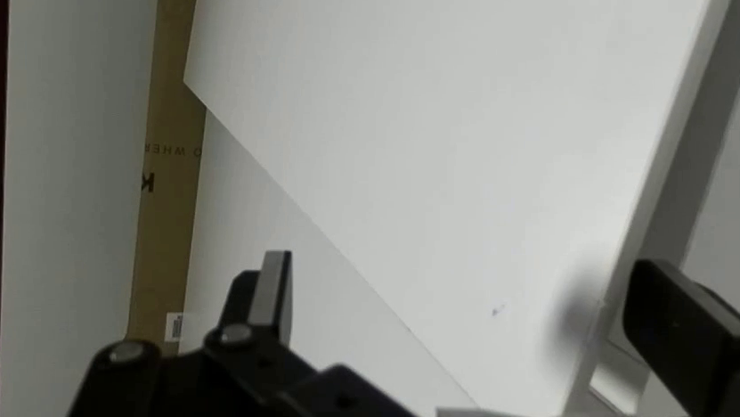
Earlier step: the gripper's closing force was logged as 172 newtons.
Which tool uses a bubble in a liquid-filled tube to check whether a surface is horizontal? A spirit level uses a bubble in a tube to check that.
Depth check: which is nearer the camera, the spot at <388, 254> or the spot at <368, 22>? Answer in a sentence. Between the spot at <388, 254> and the spot at <368, 22>, the lens is nearest to the spot at <388, 254>.
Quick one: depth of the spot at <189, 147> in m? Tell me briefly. The spot at <189, 147> is at a depth of 0.880 m.
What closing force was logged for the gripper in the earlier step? The logged closing force was 172 newtons.
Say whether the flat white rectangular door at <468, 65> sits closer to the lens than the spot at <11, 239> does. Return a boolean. true
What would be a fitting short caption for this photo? Gripper beside flat white panels
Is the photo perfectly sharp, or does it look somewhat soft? Somewhat soft
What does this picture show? Dark gripper fingers are in front of large flat white panels, with a strip of brown printed material behind them.
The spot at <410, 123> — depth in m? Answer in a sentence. The camera sees the spot at <410, 123> at a depth of 0.255 m.
